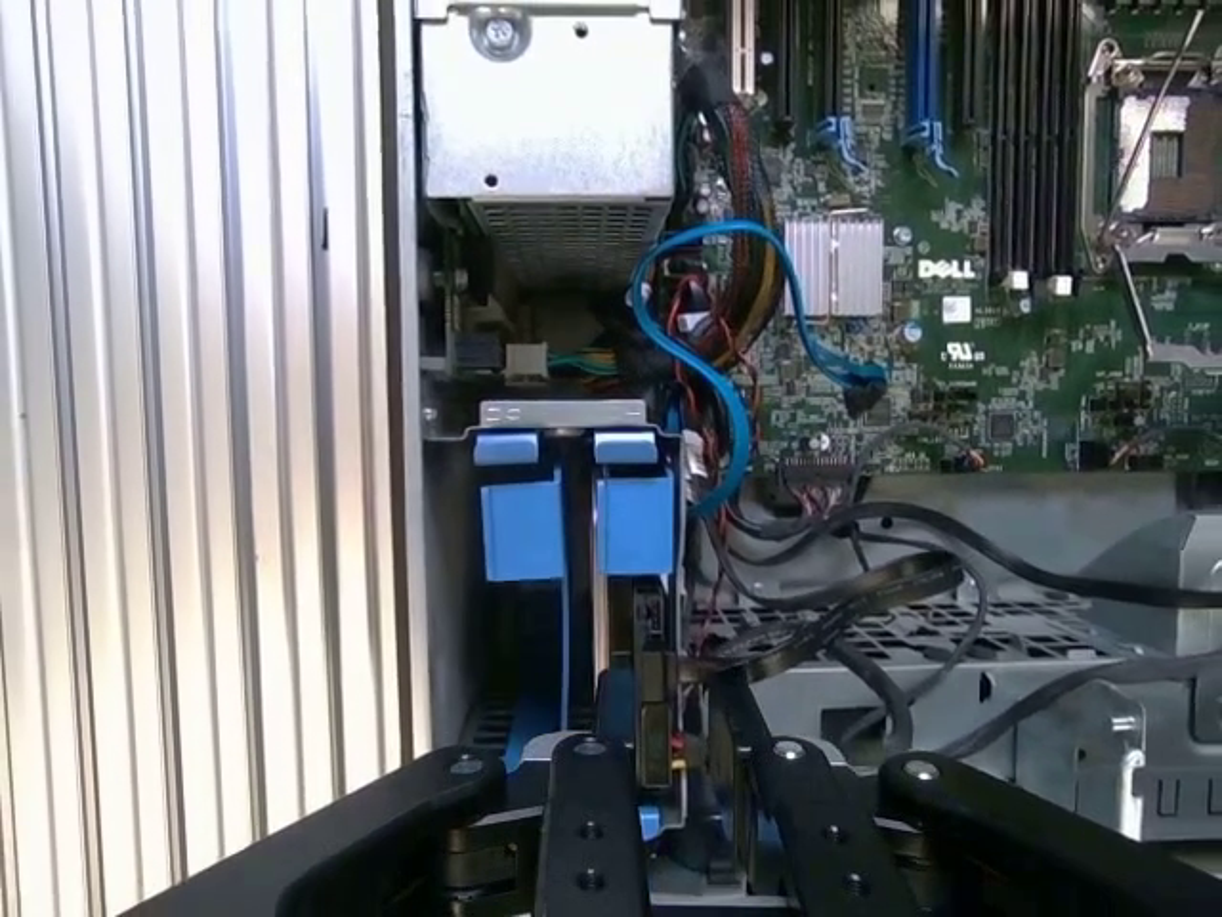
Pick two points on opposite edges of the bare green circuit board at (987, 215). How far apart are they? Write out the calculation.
Real size ≈ 18.5 cm
Opposite edges: (987, 39), (987, 453)
Size in pixels = 453 − 39 = 414 px
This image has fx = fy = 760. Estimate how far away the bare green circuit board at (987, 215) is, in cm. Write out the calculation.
Distance from the camera = focal length × real size / size in pixels = 760 × 18.5 / 414 = 34.0 cm
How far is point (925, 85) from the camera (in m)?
0.328
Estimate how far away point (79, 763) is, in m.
0.341
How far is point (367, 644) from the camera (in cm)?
34.7
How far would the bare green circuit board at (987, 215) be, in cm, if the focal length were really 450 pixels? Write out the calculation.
Distance from the camera = focal length × real size / size in pixels = 450 × 18.5 / 414 = 20.1 cm
